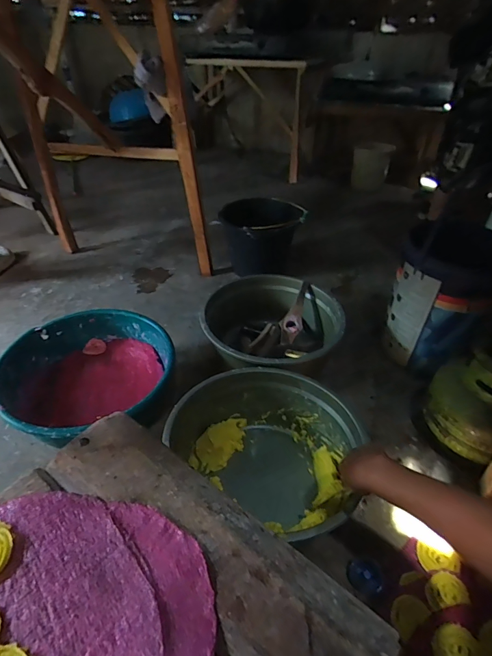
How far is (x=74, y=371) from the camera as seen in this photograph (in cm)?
105.2

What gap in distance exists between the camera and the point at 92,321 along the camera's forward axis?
1.11 metres

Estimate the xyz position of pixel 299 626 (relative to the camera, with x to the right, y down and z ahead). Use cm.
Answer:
(5.7, 32.4, 40.9)

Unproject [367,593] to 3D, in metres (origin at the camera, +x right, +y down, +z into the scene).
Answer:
(0.225, 0.492, 0.703)

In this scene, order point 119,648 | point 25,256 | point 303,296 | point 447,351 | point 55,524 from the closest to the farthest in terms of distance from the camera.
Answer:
point 119,648 → point 55,524 → point 447,351 → point 303,296 → point 25,256

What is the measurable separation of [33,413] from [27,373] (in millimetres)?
126

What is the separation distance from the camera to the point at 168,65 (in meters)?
1.15

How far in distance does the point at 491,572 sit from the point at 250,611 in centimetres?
26.9

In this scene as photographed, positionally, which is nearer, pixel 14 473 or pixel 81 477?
pixel 81 477

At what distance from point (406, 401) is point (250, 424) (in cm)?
41.8

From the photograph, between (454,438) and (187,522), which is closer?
(187,522)

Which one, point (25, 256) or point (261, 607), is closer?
point (261, 607)

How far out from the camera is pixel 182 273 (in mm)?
1606

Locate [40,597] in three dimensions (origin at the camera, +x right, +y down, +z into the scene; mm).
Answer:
(-236, 310, 425)

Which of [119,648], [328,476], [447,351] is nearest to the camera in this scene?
[119,648]

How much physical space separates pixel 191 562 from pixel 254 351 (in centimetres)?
67.4

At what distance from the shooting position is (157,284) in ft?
5.02

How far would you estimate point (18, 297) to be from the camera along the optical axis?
143.8 cm

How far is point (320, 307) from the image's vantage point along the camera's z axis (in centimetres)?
120.6

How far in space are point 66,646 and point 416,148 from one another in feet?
7.89

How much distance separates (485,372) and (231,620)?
682 mm

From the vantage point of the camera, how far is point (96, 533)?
48.2cm

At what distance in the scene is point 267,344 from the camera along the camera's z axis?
112.2cm
